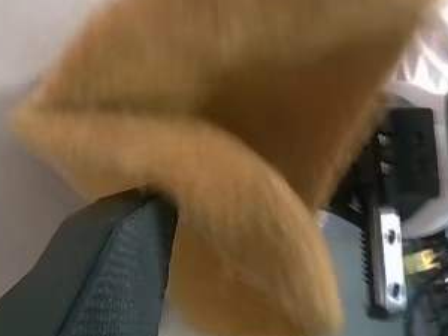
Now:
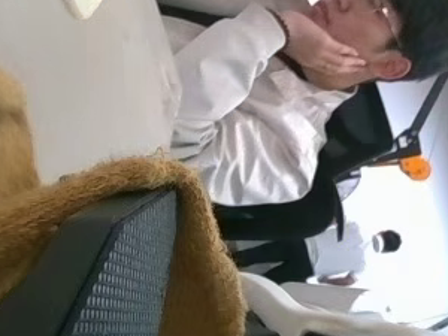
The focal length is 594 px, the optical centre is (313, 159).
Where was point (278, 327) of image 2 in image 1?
[430, 105]
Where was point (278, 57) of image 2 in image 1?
out of view
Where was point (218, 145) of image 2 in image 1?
hidden
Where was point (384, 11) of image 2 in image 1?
out of view
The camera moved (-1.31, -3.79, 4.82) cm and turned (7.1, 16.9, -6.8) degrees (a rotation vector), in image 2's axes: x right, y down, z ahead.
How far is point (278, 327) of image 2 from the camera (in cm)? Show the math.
Match in image 1: (430, 105)
Lens distortion: small
Corrected for the turn = (430, 105) rotated by (-7.1, -16.9, 6.8) degrees = (254, 183)
Disparity in y = 183 − 327 = -144 px
Pixels from centre = 183 − 159 = 24 px
Depth = (focal length × move down − pixels from centre × move ahead) / disparity = (594 × (-3.79) − 24 × 4.82) / (-144) = (-2251.26 − 115.68) / (-144) = -2366.94 / (-144) = 16.4 cm
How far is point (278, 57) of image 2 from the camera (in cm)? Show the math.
Match in image 1: out of view, so can't triangulate
Estimated depth ≈ 91.8 cm
